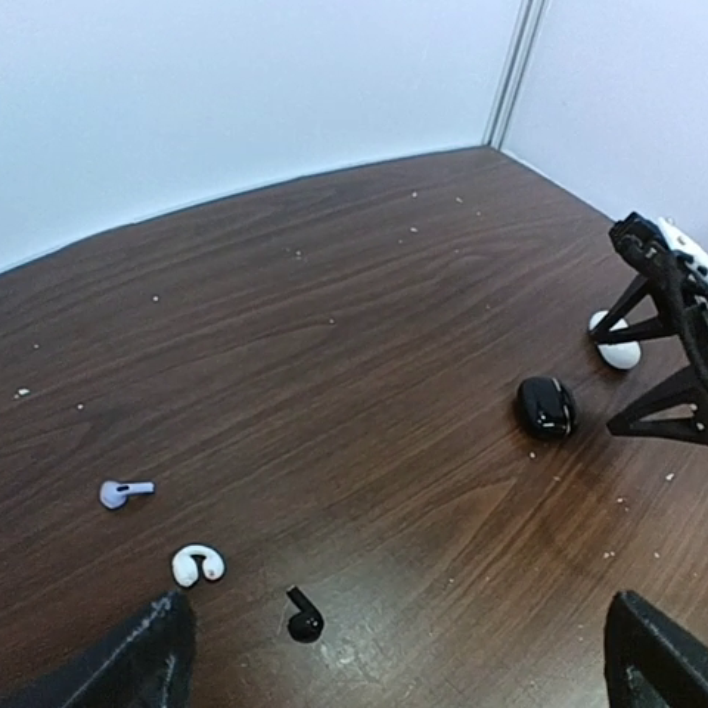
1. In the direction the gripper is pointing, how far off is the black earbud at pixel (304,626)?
9.5 centimeters.
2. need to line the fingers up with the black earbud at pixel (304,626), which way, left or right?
Left.
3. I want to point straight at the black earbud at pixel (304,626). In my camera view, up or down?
Down.
